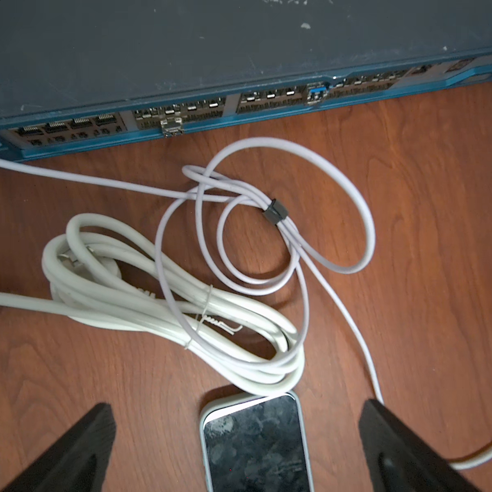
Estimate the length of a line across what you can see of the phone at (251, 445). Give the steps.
Physical size ≈ 7.6 cm
Edges: (203, 452), (305, 439)
Apparent size = √((305 − 203)² + (452 − 439)²) = 103 px
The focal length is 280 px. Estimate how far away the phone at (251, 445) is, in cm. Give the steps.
Depth = focal length × physical size ÷ apparent size = 280 × 7.6 ÷ 103 = 20.7 cm
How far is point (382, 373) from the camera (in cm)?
22.5
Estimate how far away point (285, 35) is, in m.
0.168
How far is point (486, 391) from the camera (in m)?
0.243
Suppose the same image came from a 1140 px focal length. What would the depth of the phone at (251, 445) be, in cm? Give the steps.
Depth = focal length × physical size ÷ apparent size = 1140 × 7.6 ÷ 103 = 84.1 cm
